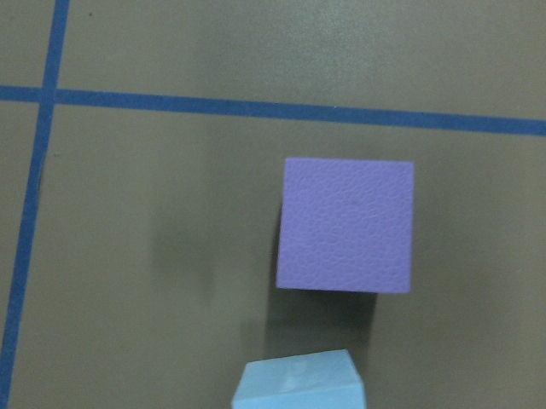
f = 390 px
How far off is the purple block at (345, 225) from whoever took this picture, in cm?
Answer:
18.3 cm
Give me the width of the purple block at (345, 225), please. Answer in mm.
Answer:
61 mm
